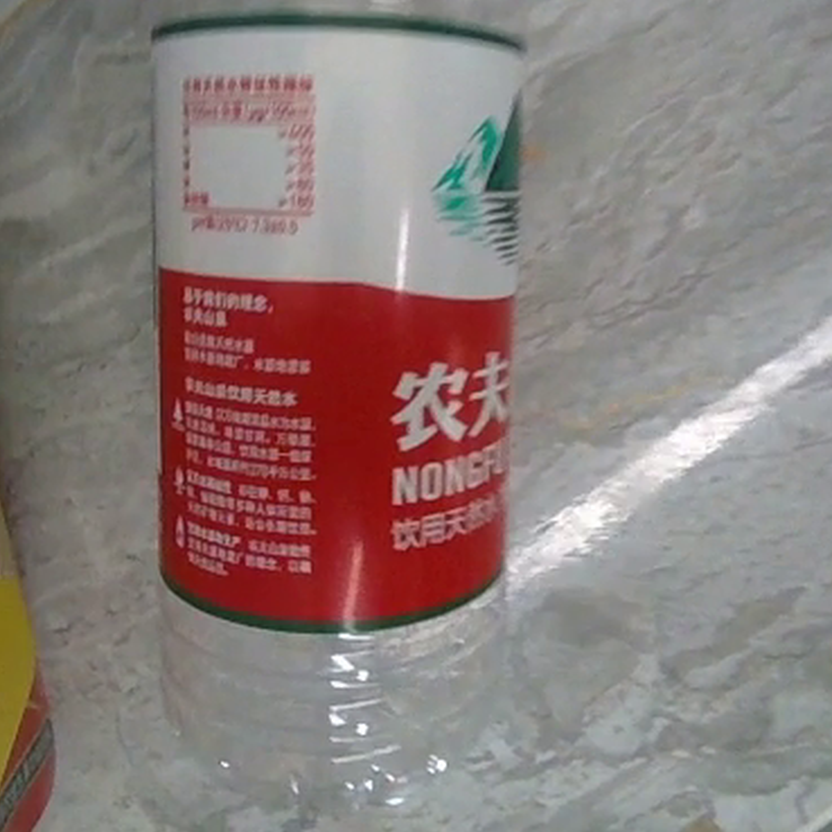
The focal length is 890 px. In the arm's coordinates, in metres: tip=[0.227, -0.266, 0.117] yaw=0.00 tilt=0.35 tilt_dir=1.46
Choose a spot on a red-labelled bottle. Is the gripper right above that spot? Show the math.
Red-labelled bottle: at (332, 434)
Going straight down, the gripper lands at: (422, 503)
Gap right in the image ≈ -0.013 m
Gap up in the image ≈ 0.011 m
Image right, in the arm's axes = (cos(yaw), sin(yaw)) = (cos(0.00), sin(0.00)) = (1.000, 0.000)
Image up, in the arm's axes = (-sin(yaw), cos(yaw)) = (0.000, 1.000)
Move = gap right × image right + gap up × image up = -0.013 × (1.000, 0.000) + 0.011 × (0.000, 1.000) = (-0.013, 0.011) m
New position = tip + move = (0.227, -0.266) + (-0.013, 0.011) = (0.214, -0.255) m
Length of the move = √((-0.013)² + 0.011²) = 0.017 m
Lined up (within 0.02 m)? 0.017 < 0.02, so yes
